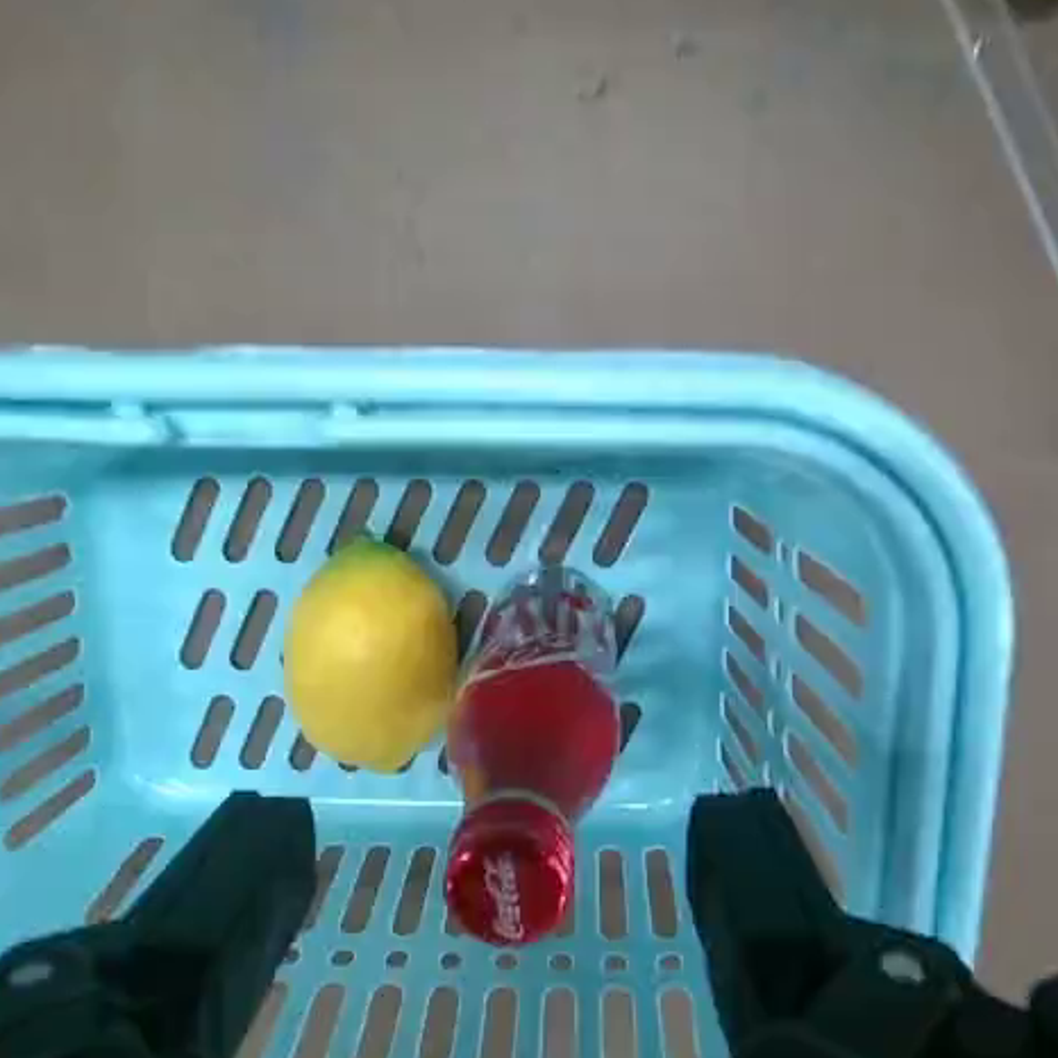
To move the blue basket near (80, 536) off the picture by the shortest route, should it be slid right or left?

left

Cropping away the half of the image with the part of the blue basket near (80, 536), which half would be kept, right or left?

right

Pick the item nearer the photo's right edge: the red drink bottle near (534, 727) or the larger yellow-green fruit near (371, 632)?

the red drink bottle

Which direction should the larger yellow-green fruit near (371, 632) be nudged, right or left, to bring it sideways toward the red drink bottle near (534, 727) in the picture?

right

